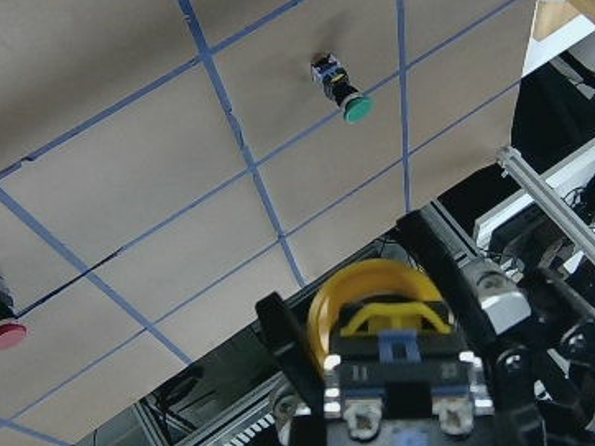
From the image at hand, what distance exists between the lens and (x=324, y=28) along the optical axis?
83.8 centimetres

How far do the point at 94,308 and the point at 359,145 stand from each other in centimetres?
42.7

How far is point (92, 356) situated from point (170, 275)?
0.177m

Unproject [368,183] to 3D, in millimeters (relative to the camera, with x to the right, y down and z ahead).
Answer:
(115, -63, 1218)

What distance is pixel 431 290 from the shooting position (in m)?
0.181

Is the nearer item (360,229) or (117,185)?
(117,185)

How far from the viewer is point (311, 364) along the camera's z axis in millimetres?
211

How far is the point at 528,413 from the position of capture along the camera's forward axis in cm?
21.8

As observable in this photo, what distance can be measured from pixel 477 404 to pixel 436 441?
0.40 inches

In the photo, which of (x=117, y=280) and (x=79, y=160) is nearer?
(x=79, y=160)

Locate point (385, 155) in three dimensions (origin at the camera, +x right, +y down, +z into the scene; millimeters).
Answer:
(137, -105, 1178)

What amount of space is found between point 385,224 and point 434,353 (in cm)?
125.8

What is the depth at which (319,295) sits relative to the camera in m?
0.190

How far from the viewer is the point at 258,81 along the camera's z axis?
0.848 metres

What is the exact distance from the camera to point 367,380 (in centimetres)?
14.5

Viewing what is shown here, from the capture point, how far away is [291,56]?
84.5 cm

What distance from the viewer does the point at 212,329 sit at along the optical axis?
131.7cm

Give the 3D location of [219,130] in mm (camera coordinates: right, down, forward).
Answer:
(-90, -106, 879)

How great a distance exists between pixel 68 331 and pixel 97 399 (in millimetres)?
269

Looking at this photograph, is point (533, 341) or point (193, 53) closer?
point (533, 341)

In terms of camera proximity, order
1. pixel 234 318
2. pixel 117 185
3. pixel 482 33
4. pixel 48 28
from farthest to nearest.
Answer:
pixel 234 318, pixel 482 33, pixel 117 185, pixel 48 28

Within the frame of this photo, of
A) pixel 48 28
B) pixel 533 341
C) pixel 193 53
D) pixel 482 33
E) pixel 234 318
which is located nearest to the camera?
pixel 533 341

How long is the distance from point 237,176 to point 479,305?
2.555ft
